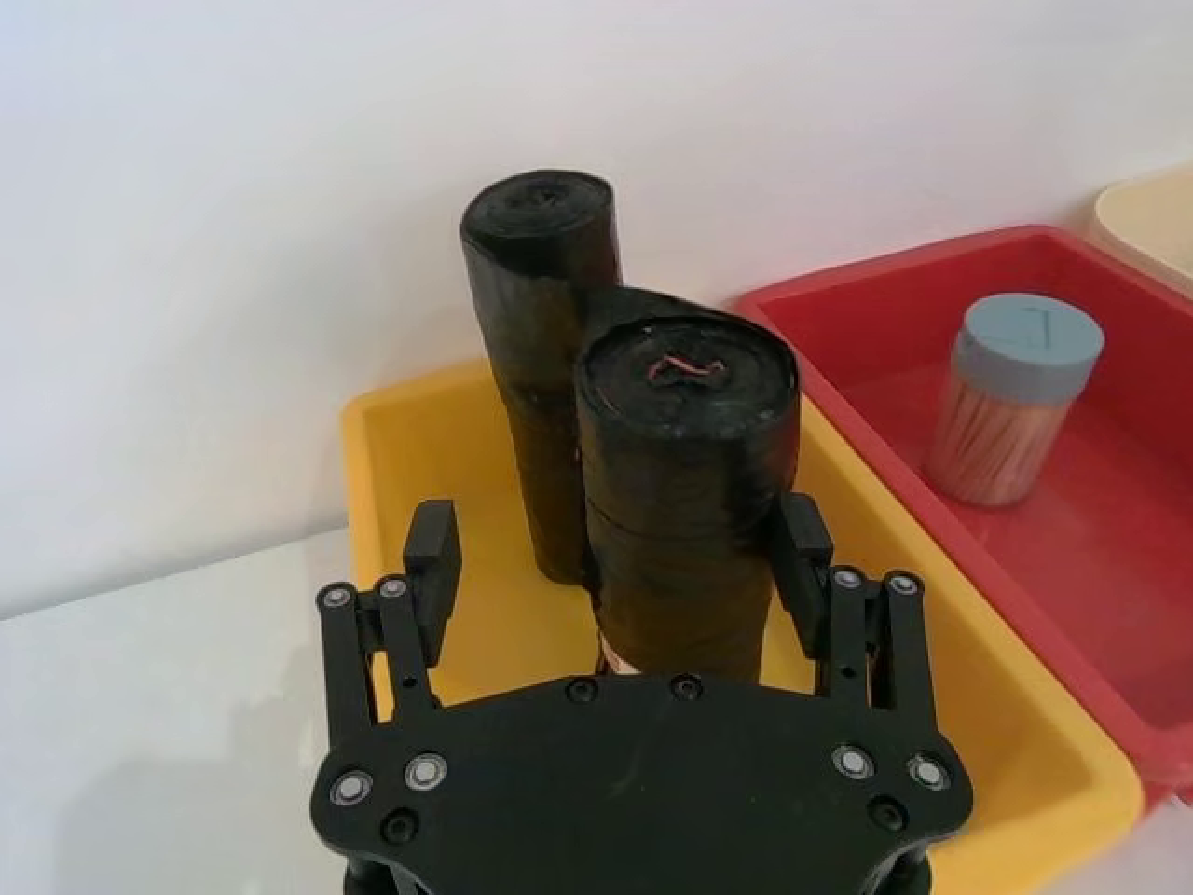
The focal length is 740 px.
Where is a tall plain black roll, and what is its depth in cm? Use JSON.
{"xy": [541, 232], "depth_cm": 21.4}
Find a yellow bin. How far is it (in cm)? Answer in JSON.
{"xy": [1054, 784], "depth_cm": 19.1}
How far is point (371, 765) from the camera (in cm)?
10.3
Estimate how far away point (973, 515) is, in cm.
33.8
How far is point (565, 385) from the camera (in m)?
0.23
